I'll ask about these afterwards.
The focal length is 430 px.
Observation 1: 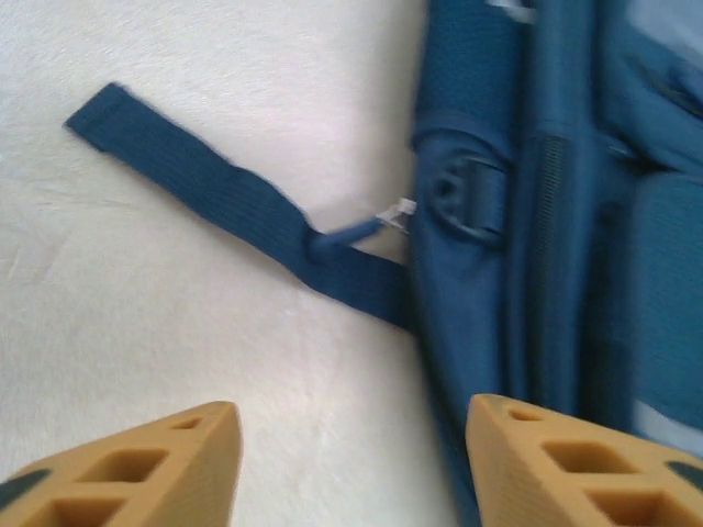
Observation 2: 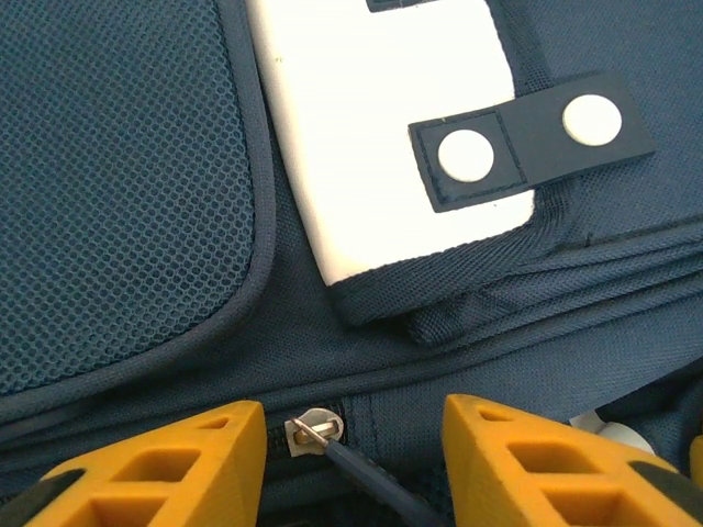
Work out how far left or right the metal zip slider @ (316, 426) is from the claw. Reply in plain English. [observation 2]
The side offset from the fingertips to the metal zip slider @ (316, 426) works out to 0.8 cm left.
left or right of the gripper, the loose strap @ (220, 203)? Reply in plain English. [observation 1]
With respect to the fingers, the loose strap @ (220, 203) is located on the left.
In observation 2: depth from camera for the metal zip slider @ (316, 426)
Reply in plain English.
The camera sees the metal zip slider @ (316, 426) at a depth of 10.1 cm.
